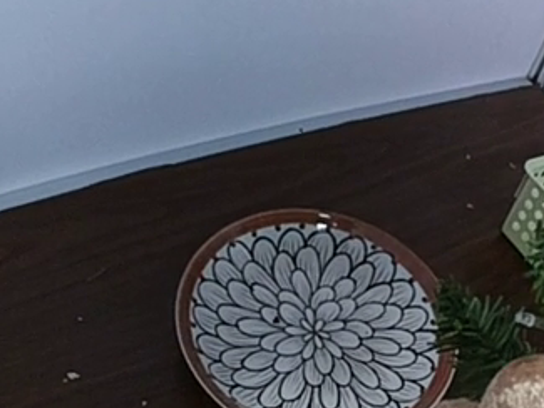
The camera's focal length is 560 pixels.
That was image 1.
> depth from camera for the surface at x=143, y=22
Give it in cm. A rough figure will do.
Somewhere near 46 cm.
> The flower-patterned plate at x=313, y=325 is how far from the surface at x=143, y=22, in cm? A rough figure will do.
approx 29 cm
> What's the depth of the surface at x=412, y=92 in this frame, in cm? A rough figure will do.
Around 72 cm.
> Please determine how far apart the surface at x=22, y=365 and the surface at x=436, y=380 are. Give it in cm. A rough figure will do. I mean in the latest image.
About 29 cm.
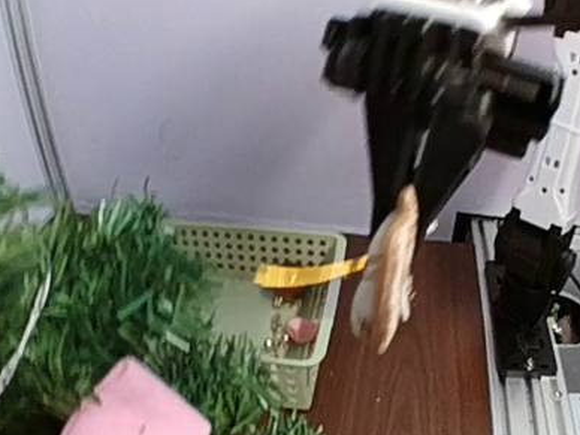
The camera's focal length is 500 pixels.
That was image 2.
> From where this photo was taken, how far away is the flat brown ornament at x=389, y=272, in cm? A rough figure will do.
Roughly 17 cm from the viewpoint.
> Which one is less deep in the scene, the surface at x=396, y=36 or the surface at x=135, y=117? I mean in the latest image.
The surface at x=396, y=36, it seems.
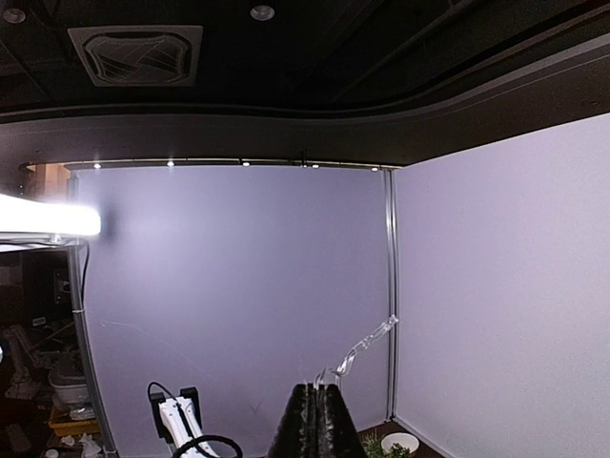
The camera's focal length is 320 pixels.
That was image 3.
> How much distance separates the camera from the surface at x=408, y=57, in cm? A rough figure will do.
247 cm or so.
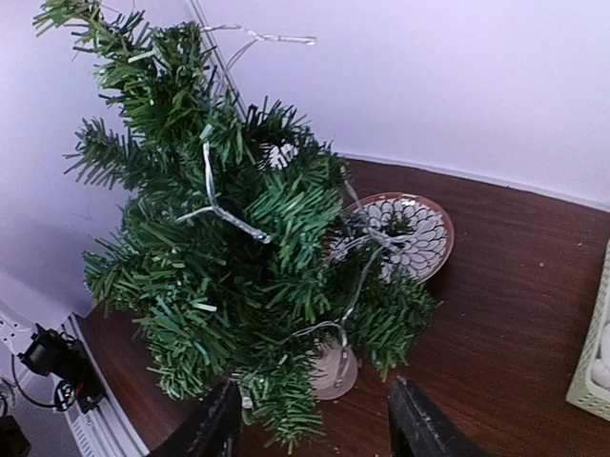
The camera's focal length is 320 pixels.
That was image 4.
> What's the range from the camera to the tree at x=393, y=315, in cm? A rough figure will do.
Looks like 20 cm.
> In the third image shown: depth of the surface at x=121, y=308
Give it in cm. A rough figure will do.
About 79 cm from the camera.
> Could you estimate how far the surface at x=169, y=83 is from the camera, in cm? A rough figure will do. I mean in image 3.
The depth is 235 cm.
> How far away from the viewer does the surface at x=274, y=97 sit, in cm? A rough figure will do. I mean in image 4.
I'd estimate 80 cm.
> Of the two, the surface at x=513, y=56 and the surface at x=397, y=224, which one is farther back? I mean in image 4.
The surface at x=513, y=56 is deeper.
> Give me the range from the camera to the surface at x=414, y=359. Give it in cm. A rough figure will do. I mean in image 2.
The surface at x=414, y=359 sits about 53 cm away.
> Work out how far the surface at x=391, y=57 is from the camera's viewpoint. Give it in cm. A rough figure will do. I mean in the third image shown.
Around 245 cm.
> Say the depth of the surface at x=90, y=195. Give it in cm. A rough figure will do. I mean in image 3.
Around 76 cm.
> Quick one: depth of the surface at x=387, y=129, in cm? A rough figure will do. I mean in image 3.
Looks like 357 cm.
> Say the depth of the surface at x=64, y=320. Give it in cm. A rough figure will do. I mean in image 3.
It's 80 cm away.
